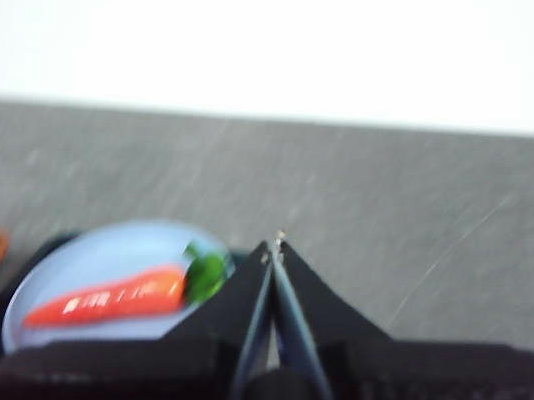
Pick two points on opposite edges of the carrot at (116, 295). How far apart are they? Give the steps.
Real span ≈ 12.8 cm
Opposite edges: (38, 306), (184, 287)
Span in the image = √((184 − 38)² + (306 − 287)²) = 147 px
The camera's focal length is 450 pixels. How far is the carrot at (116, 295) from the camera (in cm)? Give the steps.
Distance from the camera = focal length × real span ÷ span in the image = 450 × 12.8 ÷ 147 = 39.2 cm
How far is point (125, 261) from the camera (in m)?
0.473
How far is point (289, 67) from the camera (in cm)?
76.8
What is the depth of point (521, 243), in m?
0.525
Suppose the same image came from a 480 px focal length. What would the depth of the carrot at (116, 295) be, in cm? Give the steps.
Distance from the camera = focal length × real span ÷ span in the image = 480 × 12.8 ÷ 147 = 41.8 cm
